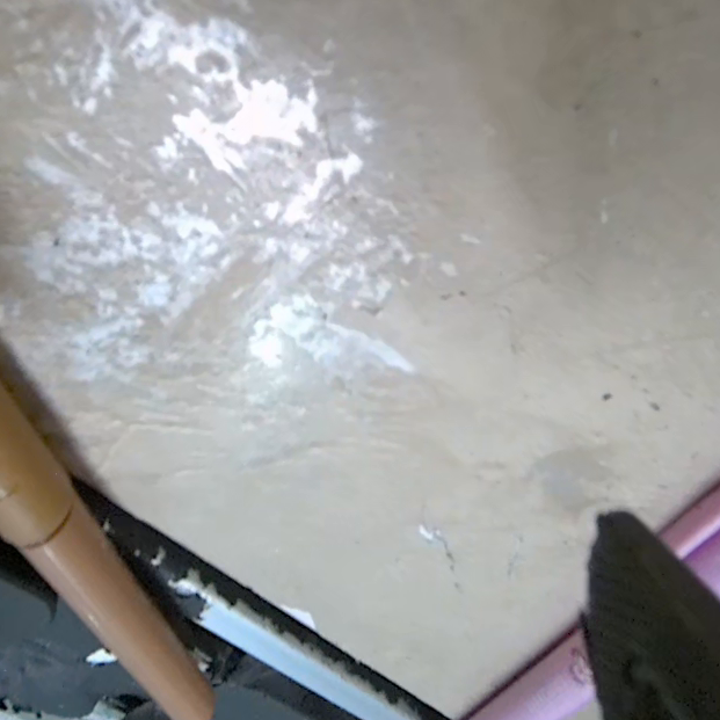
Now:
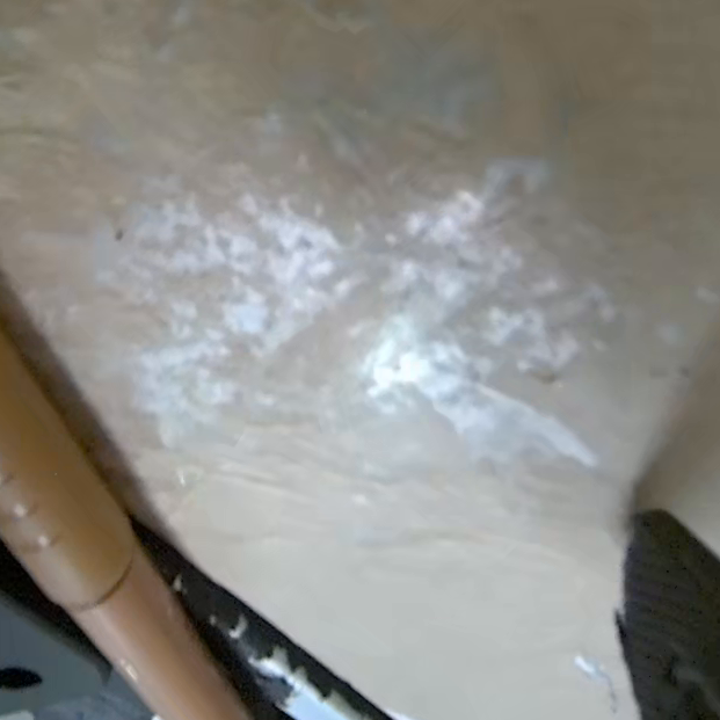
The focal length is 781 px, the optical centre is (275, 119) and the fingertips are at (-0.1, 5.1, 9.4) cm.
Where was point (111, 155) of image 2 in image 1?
[50, 184]
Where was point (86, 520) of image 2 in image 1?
[35, 473]
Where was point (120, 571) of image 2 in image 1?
[62, 514]
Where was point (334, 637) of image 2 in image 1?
[236, 548]
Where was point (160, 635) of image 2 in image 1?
[98, 567]
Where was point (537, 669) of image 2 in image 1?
[393, 544]
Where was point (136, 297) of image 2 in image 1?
[69, 289]
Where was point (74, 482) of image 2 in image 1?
[24, 445]
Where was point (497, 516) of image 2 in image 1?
[349, 422]
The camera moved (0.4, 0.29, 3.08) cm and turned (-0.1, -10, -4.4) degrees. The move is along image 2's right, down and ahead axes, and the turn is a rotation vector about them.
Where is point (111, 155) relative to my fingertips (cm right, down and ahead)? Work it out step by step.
Same point in image 1: (50, 184)
Lens distortion: small
Without the rotation = (50, 184) rotated by (0.1, 10, 4.4) degrees = (188, 169)
Disparity in x = 188 − 111 = 77 px
Pixels from centre = 188 − 275 = -87 px
Depth = (focal length × move right − pixels from centre × move ahead) ÷ disparity = (781 × 0.4 − (-87) × 3.08) ÷ 77 = (312.4 − (-267.96)) ÷ 77 = 580.36 ÷ 77 = 7.5 cm
Right of the camera = (x − centre x) × depth ÷ focal length = (111 − 275) × 7.5 ÷ 781 = -1.6 cm
Down from the camera = (y − centre y) × depth ÷ focal length = (155 − 119) × 7.5 ÷ 781 = 0.3 cm
From the fingertips = (right, down, depth) − fingertips = (-1.6, 0.3, 7.5) − (-0.1, 5.1, 9.4) = (-1.5, -4.8, -1.9) cm
If I closed now, would that point be between the fingertips? no
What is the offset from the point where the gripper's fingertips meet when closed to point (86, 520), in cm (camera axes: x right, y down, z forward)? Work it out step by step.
Same point in image 1: (35, 473)
Lens distortion: small
Without the rotation = (35, 473) rotated by (0.1, 10, 4.4) degrees = (153, 444)
Disparity in y = 444 − 520 = -76 px
Pixels from centre = 444 − 119 = 325 px
Depth = (focal length × move down − pixels from centre × move ahead) ÷ disparity = (781 × 0.29 − 325 × 3.08) ÷ (-76) = (226.49 − 1001) ÷ (-76) = -774.51 ÷ (-76) = 10.2 cm
Right of the camera ≈ -2.5 cm
Down from the camera ≈ 4.9 cm
From the fingertips = (right, down, depth) − fingertips = (-2.5, 4.9, 10.2) − (-0.1, 5.1, 9.4) = (-2.4, -0.2, 0.8) cm
If I closed now, would that point be between the fingertips? maybe
